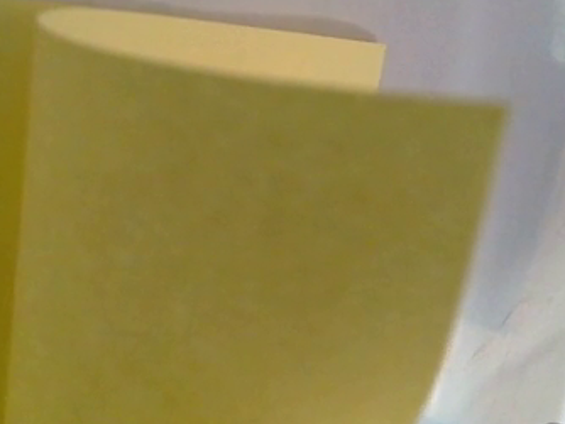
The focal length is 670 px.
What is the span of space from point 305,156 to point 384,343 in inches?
1.31

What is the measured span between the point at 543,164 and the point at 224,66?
0.442 feet

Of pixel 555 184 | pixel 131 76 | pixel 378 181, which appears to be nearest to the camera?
pixel 131 76

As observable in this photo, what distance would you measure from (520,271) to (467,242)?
10.9 centimetres

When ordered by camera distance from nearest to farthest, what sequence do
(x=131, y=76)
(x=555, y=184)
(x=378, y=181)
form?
(x=131, y=76)
(x=378, y=181)
(x=555, y=184)

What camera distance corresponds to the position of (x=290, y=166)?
0.073 meters

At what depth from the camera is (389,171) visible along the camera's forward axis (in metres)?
0.083

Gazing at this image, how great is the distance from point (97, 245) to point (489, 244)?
127 mm

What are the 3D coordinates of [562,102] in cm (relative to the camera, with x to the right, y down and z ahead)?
(7.2, -2.8, 18.5)

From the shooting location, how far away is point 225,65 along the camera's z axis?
0.075 m

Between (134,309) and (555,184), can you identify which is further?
(555,184)

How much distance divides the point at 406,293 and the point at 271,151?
3.3 centimetres

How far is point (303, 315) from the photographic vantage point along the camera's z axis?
8.0 centimetres

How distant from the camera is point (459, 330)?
6.74 inches

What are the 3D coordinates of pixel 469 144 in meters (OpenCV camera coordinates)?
(0.025, -0.009, 0.095)

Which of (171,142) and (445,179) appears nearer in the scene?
(171,142)

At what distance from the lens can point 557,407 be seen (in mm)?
338

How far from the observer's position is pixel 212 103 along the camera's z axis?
6.6cm

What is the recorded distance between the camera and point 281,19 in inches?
3.12

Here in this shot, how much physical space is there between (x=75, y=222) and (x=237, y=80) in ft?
0.070

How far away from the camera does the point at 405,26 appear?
4.09 inches

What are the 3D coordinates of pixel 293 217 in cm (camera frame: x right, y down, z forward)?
(0.1, 0.1, 7.5)
